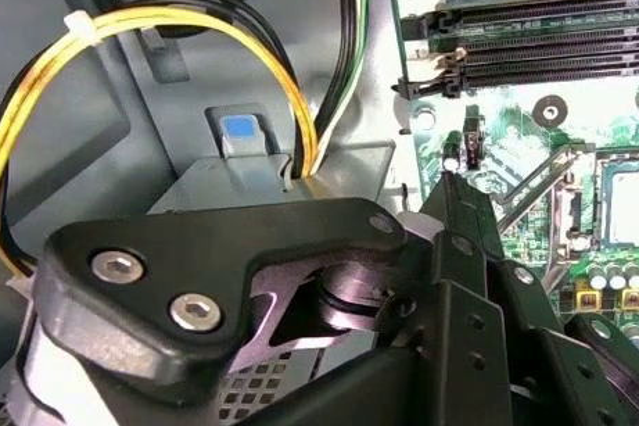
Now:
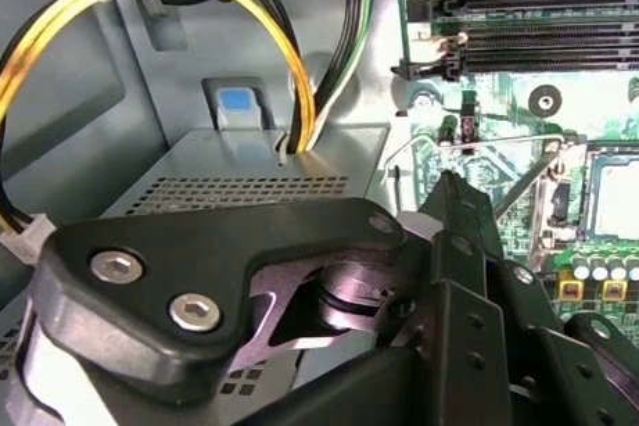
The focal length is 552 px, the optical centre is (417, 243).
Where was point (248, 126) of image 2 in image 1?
[253, 153]
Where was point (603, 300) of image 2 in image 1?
[623, 309]
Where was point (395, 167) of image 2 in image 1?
[402, 185]
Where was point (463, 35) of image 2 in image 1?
[461, 50]
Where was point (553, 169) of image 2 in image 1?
[563, 180]
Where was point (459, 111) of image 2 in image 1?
[463, 127]
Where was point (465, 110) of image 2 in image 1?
[468, 125]
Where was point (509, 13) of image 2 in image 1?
[507, 25]
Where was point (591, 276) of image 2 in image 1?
[608, 286]
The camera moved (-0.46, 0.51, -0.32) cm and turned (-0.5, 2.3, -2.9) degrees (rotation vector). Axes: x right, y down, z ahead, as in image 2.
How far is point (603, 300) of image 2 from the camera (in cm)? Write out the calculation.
Match in image 1: (623, 309)
Lens distortion: small
With the camera's turn undone = (623, 309) rotated by (0.5, -2.3, 2.9) degrees = (595, 313)
Shift in y = 313 - 300 = 13 px
Pixels from centre = 313 - 243 = 70 px
Depth = (focal length × move down - pixels from centre × move ahead) / shift = (552 × 0.51 - 70 × (-0.32)) / 13 = (281.52 - (-22.4)) / 13 = 303.92 / 13 = 23.4 cm
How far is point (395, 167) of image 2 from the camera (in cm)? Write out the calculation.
Match in image 1: (402, 185)
Lens distortion: small
With the camera's turn undone = (402, 185) rotated by (0.5, -2.3, 2.9) degrees = (383, 179)
Shift in x = 383 - 395 = -12 px
Pixels from centre = 383 - 417 = -34 px
Depth = (focal length × move right - pixels from centre × move ahead) / shift = (552 × (-0.46) - (-34) × (-0.32)) / (-12) = (-253.92 - 10.88) / (-12) = -264.8 / (-12) = 22.1 cm
